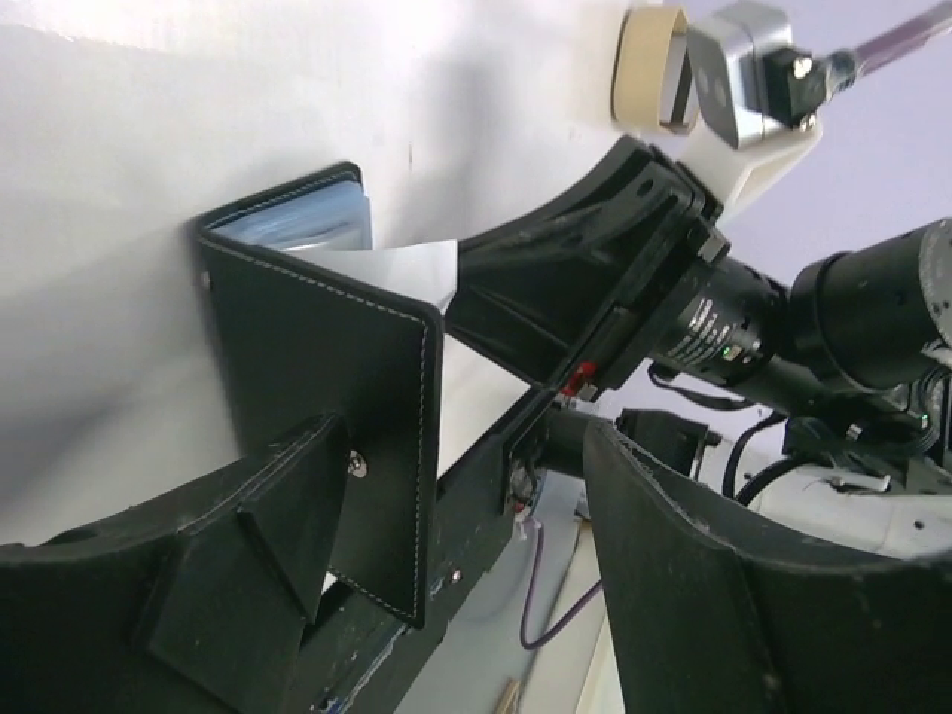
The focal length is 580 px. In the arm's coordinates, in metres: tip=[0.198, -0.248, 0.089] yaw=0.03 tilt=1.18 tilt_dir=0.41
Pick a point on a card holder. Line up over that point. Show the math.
Card holder: pixel (316, 341)
Going straight down, the gripper lands at: (232, 359)
Offset right in the image ≈ -0.009 m (as if seen from straight overhead; perspective puts the point's pixel right of the landing spot)
Offset up in the image ≈ 0.021 m
Image right, in the arm's axes = (cos(yaw), sin(yaw)) = (cos(0.03), sin(0.03)) = (1.000, 0.030)
Image up, in the arm's axes = (-sin(yaw), cos(yaw)) = (-0.030, 1.000)
Move = offset right × image right + offset up × image up = -0.009 × (1.000, 0.030) + 0.021 × (-0.030, 1.000) = (-0.010, 0.021) m
Target = tip + move = (0.198, -0.248) + (-0.010, 0.021) = (0.188, -0.227) m
Distance to move = √((-0.010)² + 0.021²) = 0.023 m
Lined up before moving (within 0.02 m)? 0.023 ≥ 0.02, so no
